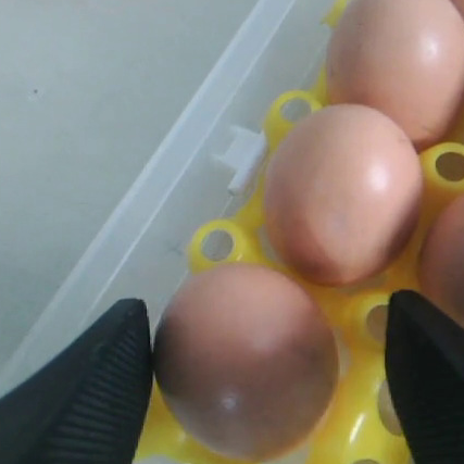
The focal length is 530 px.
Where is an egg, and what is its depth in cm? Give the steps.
Location: (246, 358)
Edges: (169, 303), (320, 417)
Size in the image = sqrt((320 - 169)^2 + (417 - 303)^2) = 189 px
Actual size ≈ 4.1 cm
Depth = focal length * actual size / size in the image = 530 * 4.1 / 189 = 11.5 cm
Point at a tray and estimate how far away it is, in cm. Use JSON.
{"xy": [213, 245], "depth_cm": 15.7}
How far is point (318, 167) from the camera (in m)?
0.128
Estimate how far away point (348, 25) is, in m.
0.150
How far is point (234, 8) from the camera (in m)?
0.246
